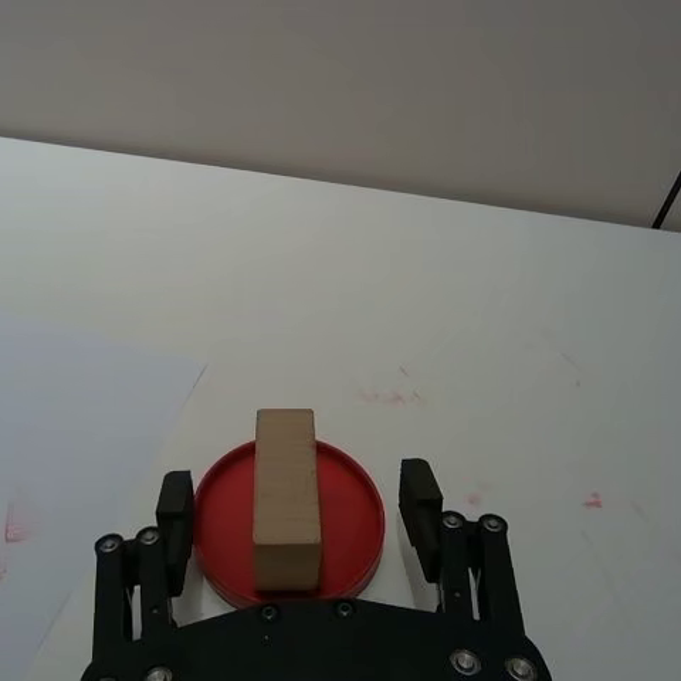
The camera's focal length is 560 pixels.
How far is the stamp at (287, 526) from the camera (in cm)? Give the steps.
Actual size ≈ 5.3 cm
Edge pixels: (287, 409), (287, 590)
Size in pixels = 590 − 409 = 181 px
Depth = focal length × actual size / size in pixels = 560 × 5.3 / 181 = 16.4 cm
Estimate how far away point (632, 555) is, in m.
0.184
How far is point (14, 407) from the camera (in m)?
0.226
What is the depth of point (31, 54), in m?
0.371
